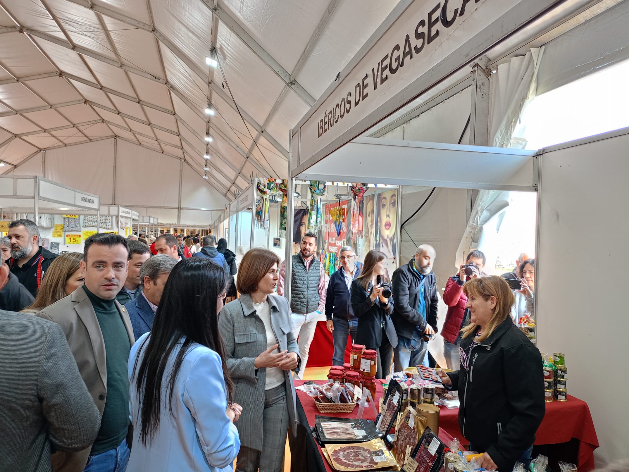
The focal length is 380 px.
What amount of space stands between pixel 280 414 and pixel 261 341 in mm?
380

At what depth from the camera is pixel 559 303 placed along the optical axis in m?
2.85

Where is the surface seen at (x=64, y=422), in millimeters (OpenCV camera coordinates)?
(-662, 495, 1016)

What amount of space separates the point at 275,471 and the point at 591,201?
8.60 feet

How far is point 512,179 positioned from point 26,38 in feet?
39.7

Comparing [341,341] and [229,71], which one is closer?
[341,341]

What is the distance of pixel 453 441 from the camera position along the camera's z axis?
4.99 feet

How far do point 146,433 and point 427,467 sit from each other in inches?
37.1

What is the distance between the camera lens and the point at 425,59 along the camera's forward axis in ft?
3.29

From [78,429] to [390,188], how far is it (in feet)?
13.4

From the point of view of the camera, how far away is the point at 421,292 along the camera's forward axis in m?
3.67

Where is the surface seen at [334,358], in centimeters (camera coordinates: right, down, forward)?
(21, 128, 398)

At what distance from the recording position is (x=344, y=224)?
16.3 feet

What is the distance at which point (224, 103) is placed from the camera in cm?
820

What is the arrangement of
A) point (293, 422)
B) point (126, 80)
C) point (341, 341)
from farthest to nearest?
point (126, 80) → point (341, 341) → point (293, 422)

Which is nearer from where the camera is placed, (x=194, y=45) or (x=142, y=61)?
(x=194, y=45)

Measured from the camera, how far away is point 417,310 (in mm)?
3580

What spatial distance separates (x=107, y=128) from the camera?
18.3m

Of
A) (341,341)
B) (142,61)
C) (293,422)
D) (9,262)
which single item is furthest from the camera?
(142,61)

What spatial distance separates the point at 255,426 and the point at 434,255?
101 inches

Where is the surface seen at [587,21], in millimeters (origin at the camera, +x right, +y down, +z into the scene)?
(2077, -1635, 2918)

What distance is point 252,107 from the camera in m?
7.33

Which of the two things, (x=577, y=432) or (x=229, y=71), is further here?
(x=229, y=71)
